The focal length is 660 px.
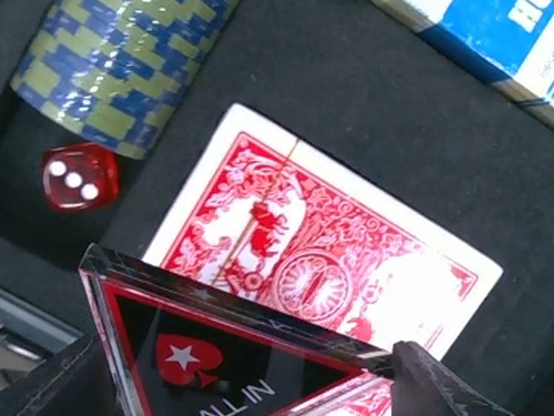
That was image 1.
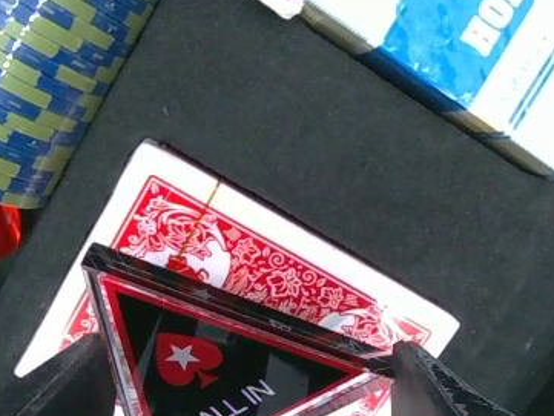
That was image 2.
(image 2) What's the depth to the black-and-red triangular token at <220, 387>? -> Close to 14.7 cm.
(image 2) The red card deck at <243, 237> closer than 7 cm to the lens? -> no
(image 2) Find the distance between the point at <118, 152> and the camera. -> That's 15.4 cm.
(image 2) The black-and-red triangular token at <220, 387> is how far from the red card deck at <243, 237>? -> Best guess: 3.5 cm.
